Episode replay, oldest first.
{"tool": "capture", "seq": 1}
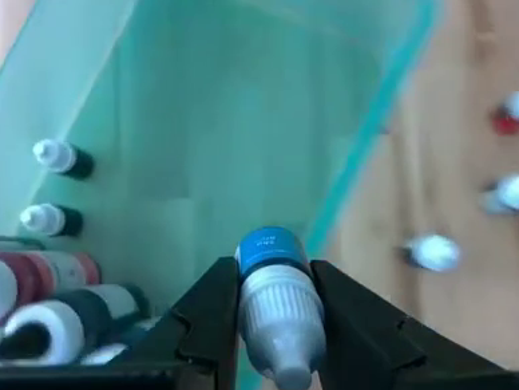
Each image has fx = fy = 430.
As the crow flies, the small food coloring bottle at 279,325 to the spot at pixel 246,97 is 215 mm.
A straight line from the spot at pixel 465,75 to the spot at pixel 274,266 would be 232 mm long.
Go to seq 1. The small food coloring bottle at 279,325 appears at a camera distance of 78 mm.
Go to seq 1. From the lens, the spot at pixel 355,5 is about 279 mm away.
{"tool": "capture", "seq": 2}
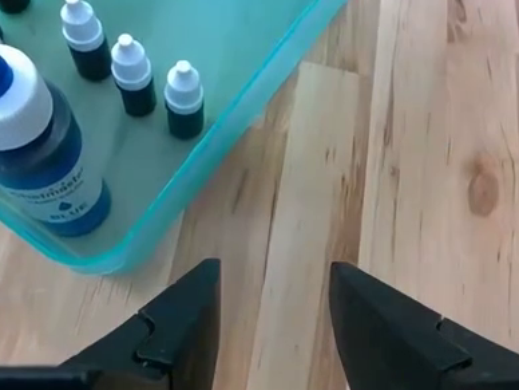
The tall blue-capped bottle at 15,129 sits 124 mm from the camera.
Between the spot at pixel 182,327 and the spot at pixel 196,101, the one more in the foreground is the spot at pixel 182,327.
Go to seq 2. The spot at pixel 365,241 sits 220 mm from the camera.
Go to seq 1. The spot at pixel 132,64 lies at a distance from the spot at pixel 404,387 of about 270 mm.
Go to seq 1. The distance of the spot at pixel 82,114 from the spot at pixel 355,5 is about 189 mm.
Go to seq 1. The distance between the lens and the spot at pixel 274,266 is 91 mm.
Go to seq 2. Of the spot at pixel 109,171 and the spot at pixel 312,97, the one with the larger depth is the spot at pixel 312,97.
